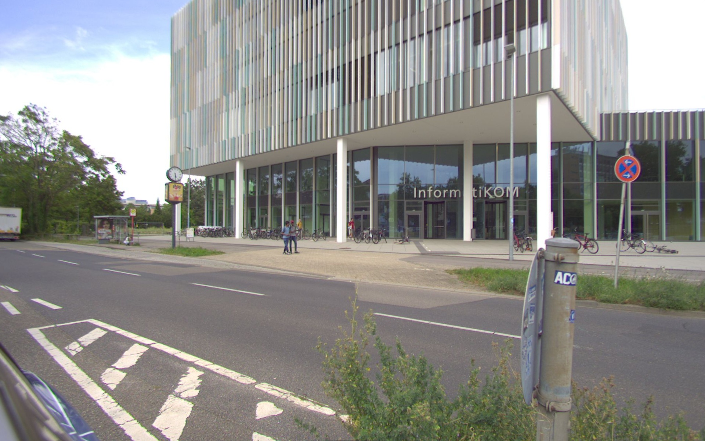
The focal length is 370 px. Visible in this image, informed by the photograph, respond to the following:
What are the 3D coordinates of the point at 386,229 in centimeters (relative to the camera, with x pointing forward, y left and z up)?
(3139, -341, -81)

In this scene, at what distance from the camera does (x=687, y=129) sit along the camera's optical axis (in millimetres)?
28474

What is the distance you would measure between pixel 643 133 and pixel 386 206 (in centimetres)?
2087

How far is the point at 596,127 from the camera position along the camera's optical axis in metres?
27.9

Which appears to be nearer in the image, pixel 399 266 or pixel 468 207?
pixel 399 266

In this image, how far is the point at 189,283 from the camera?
33.8 feet

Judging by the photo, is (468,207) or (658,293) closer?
(658,293)

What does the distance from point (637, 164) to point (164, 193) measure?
77.5 ft

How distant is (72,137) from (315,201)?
39.5 metres

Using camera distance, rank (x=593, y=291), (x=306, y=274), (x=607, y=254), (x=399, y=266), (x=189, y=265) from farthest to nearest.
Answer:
1. (x=607, y=254)
2. (x=189, y=265)
3. (x=399, y=266)
4. (x=306, y=274)
5. (x=593, y=291)

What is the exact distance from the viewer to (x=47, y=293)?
856 cm

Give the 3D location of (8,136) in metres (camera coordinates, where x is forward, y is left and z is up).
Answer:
(42.40, 39.18, 9.32)

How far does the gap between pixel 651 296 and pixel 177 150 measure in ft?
161

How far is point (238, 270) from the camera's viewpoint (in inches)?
562

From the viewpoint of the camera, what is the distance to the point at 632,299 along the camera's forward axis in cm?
736

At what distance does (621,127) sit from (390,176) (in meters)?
18.4

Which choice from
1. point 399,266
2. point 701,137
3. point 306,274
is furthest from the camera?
point 701,137

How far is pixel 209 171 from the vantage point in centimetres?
4505

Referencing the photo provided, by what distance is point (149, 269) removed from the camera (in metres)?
14.2

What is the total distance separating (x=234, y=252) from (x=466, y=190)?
18174 millimetres

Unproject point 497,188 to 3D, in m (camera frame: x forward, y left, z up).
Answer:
(30.17, -12.36, 2.44)

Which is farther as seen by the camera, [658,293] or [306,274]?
[306,274]

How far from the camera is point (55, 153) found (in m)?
50.0
